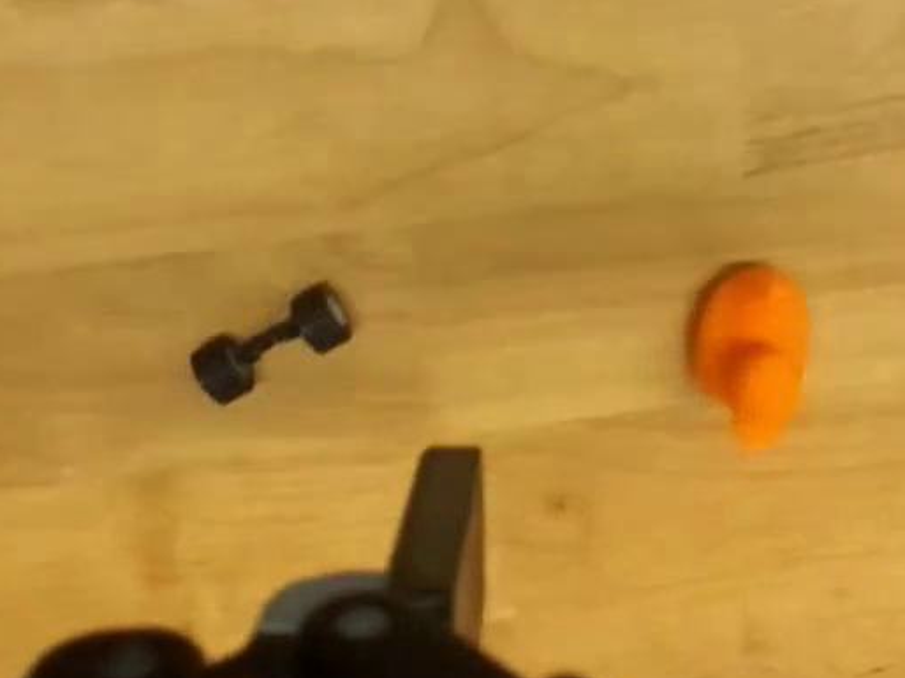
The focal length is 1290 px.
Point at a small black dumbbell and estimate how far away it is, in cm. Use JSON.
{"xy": [273, 346], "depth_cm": 43.2}
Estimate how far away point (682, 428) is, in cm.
45.0
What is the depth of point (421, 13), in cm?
39.7
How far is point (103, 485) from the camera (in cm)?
44.8
